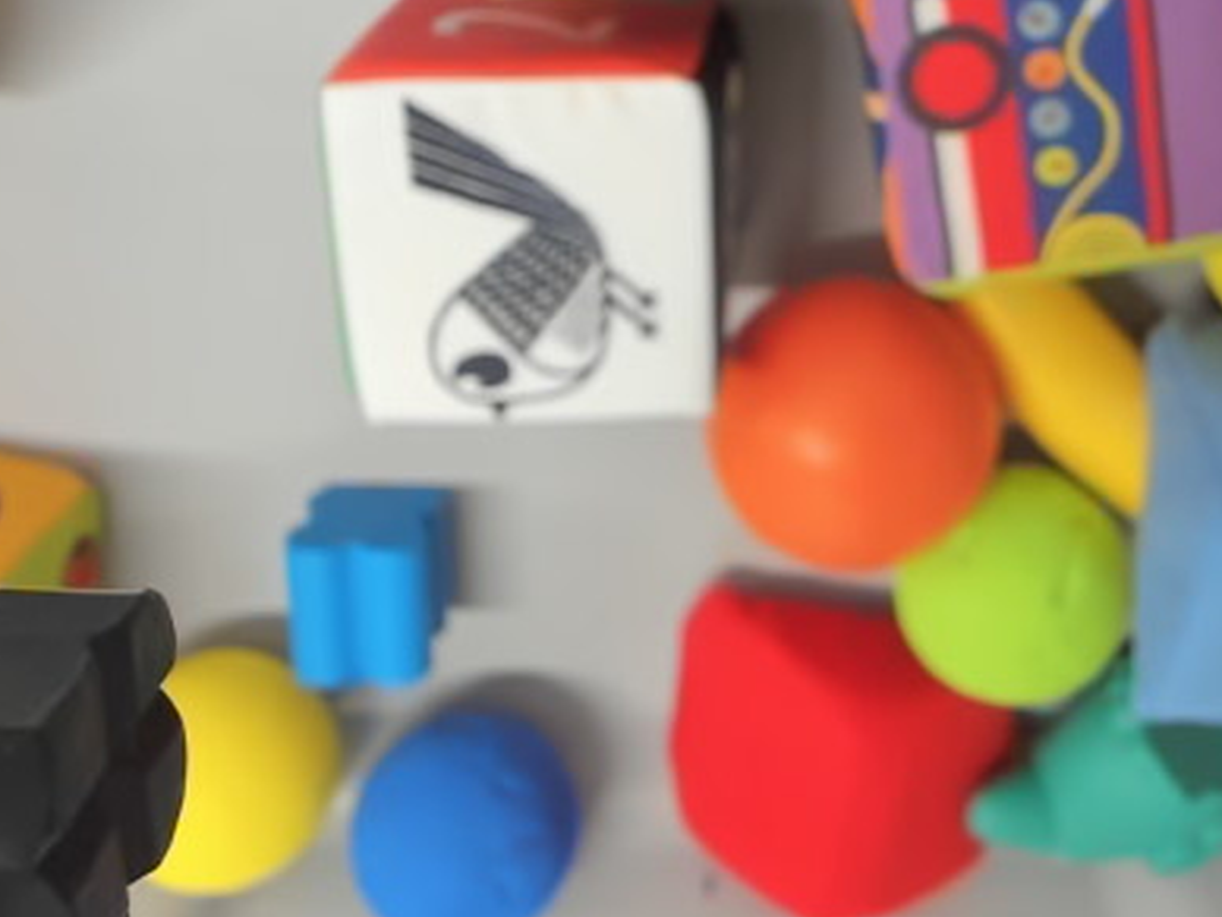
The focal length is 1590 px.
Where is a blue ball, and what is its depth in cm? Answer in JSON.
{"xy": [467, 824], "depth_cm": 41.7}
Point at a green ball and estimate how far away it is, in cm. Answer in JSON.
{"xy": [1012, 609], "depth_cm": 39.0}
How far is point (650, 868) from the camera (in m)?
0.475
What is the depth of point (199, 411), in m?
0.432
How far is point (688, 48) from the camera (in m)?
0.340
